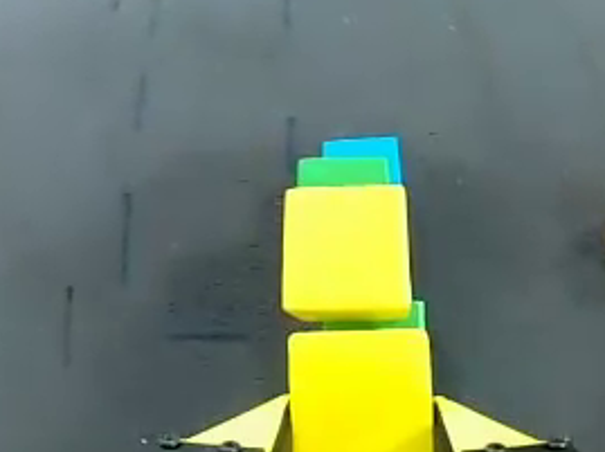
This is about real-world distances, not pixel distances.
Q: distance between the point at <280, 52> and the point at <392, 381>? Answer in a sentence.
The 3D distance between the point at <280, 52> and the point at <392, 381> comes to 19.0 cm.
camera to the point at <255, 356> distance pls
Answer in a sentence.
The distance from the camera to the point at <255, 356> is 19.5 cm.
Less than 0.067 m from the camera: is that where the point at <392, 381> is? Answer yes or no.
no
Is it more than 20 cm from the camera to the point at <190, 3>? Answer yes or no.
yes
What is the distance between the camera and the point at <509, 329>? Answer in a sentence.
The depth of the point at <509, 329> is 18.1 cm.
